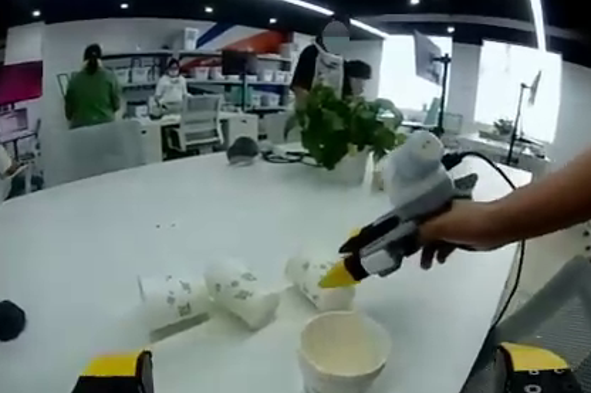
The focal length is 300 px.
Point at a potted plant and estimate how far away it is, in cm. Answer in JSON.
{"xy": [341, 131], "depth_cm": 82.7}
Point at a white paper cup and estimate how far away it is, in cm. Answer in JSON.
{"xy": [345, 348], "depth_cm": 23.5}
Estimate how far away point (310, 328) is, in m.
0.235
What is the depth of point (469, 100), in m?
4.970
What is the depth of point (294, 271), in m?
0.400
